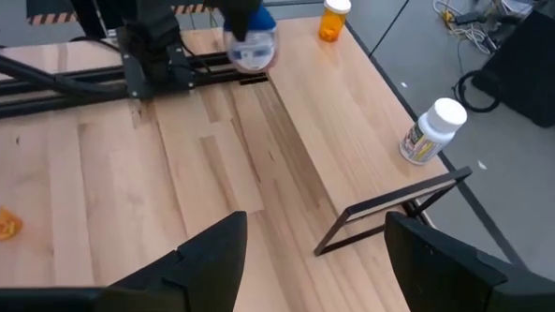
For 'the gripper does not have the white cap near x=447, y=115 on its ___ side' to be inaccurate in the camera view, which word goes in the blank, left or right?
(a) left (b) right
b
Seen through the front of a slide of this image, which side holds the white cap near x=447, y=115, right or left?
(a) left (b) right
b
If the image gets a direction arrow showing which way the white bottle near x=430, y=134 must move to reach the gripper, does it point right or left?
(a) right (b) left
b
